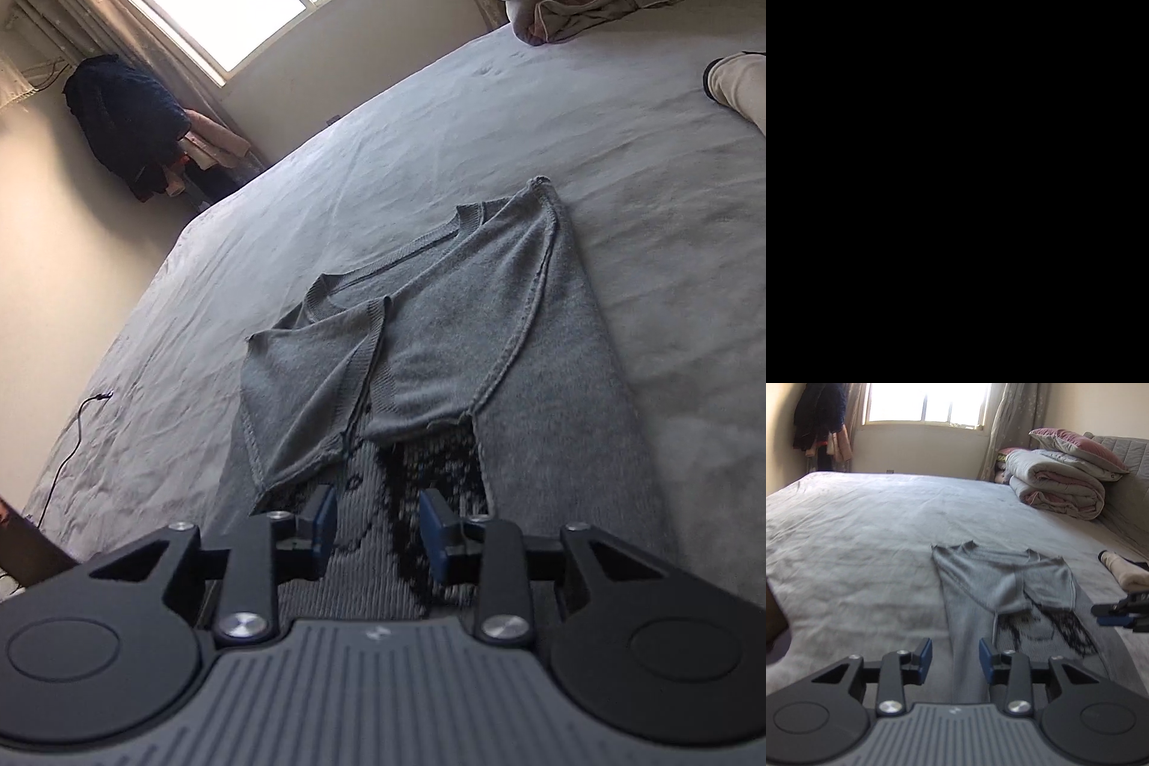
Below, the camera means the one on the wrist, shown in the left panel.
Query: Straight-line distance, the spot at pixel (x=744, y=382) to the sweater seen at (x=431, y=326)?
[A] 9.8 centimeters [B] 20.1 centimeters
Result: B
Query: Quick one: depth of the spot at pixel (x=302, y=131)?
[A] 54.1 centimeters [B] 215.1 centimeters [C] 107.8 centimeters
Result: B
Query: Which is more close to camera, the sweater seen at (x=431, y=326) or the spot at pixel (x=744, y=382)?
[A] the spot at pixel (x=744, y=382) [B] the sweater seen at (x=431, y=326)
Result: A
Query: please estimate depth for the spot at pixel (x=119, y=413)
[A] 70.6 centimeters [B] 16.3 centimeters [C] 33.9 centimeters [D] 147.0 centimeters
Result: A
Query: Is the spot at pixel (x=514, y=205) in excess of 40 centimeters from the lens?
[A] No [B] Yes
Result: A
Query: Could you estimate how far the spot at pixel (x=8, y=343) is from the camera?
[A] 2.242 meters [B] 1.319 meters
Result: B
